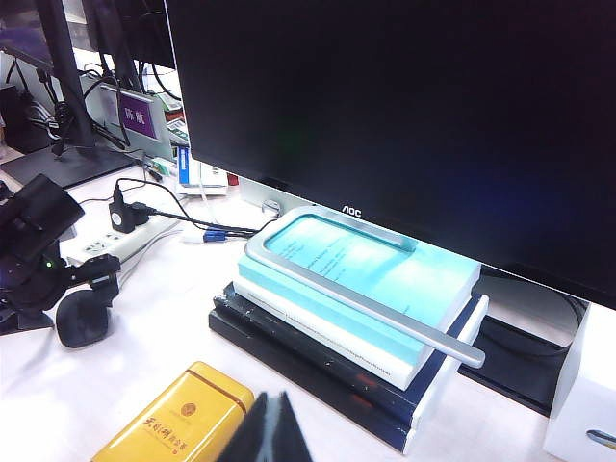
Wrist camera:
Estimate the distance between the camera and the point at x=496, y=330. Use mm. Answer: 589 mm.
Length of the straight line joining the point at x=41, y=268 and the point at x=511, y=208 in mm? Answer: 481 mm.
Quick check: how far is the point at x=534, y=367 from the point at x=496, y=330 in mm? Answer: 65 mm.
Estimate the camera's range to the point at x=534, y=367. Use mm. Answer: 540 mm.
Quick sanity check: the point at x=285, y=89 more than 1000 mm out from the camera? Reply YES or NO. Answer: NO.
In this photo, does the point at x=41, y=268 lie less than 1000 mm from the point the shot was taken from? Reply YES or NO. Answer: YES.
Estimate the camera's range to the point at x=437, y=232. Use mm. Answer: 433 mm.
